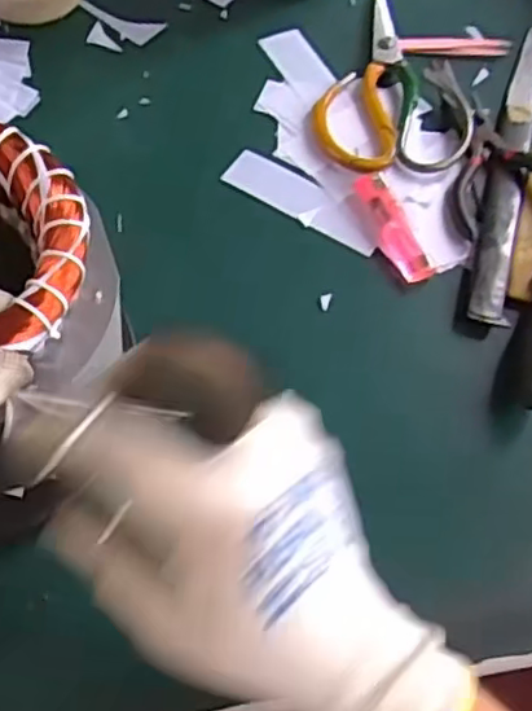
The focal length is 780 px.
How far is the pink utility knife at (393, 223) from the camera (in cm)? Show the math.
Edges: (363, 174), (419, 283)
Physical size across the line of sight ~ 7.6 cm
Apparent size = sqrt((419 - 363)**2 + (283 - 174)**2) = 123 px
Depth = focal length * physical size / apparent size = 780 * 7.6 / 123 = 48.2 cm
